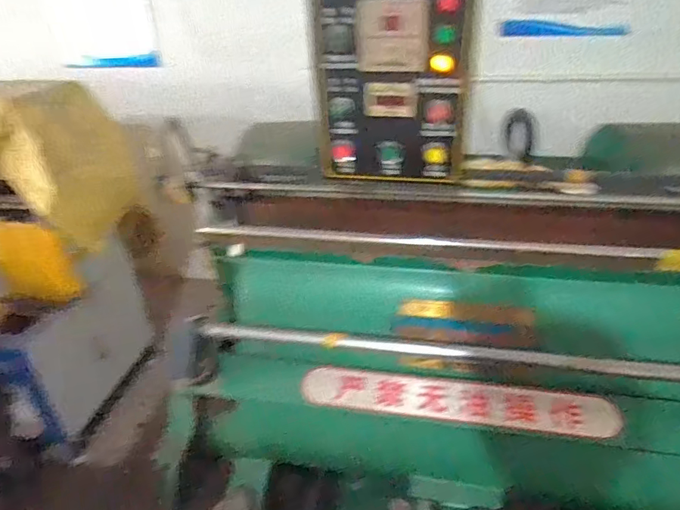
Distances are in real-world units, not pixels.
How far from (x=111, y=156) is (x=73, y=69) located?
977 millimetres

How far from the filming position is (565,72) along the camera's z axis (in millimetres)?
2030

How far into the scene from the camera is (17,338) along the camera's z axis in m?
1.550

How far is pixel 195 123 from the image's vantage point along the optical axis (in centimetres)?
247.0

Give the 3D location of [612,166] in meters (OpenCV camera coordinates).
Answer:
(0.743, -0.241, 1.279)

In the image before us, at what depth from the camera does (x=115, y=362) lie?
1824mm

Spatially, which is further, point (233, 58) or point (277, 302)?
point (233, 58)

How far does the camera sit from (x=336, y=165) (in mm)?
642

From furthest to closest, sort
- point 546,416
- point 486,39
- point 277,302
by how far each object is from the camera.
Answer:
1. point 486,39
2. point 277,302
3. point 546,416

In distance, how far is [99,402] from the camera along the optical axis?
1.808 meters

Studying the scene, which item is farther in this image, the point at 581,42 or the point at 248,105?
the point at 248,105

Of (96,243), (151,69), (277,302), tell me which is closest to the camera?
(277,302)

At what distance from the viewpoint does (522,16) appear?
1866 mm

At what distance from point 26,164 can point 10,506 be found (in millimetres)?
1174

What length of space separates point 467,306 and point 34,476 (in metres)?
1.743

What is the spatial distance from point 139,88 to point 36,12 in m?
0.546

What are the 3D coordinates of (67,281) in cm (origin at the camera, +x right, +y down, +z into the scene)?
(-94.9, 9.2, 163.1)

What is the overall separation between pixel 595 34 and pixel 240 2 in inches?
58.13

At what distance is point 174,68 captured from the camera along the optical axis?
229.1 centimetres

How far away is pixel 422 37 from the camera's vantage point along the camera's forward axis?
53.4 centimetres

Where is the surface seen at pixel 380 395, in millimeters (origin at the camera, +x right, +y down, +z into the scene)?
(67, 232, 773)

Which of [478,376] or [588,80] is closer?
[478,376]

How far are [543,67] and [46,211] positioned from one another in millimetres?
2033
